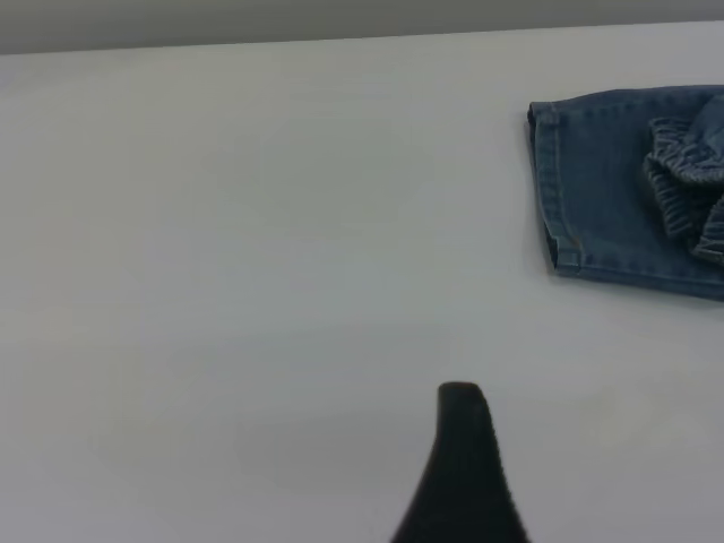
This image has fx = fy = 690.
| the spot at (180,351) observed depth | 483 mm |
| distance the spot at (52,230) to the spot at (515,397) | 375 mm |
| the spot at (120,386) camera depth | 468 mm |
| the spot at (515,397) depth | 460 mm |
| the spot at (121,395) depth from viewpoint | 464 mm |
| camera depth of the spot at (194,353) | 483 mm |
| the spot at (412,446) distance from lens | 440 mm |
